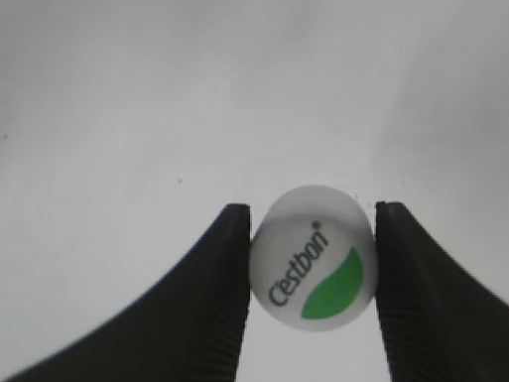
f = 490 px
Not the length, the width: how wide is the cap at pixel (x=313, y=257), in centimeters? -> Best guess: 2.8 centimeters.
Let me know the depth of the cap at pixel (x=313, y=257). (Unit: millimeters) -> I'd say 106 millimeters.
